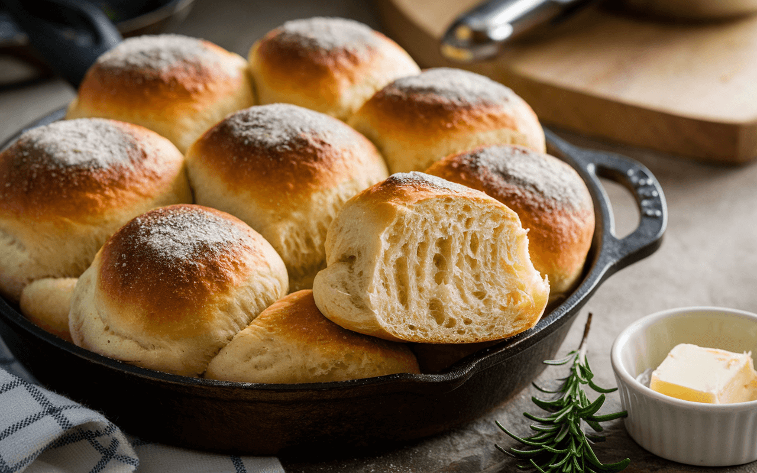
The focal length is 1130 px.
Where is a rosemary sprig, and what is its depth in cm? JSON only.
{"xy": [566, 424], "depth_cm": 39.3}
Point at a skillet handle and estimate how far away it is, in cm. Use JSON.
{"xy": [640, 193], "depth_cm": 47.8}
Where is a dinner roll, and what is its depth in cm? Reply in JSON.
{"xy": [429, 265], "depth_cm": 37.3}
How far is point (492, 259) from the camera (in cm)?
38.0
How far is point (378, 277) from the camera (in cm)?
36.9
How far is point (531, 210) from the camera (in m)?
0.42
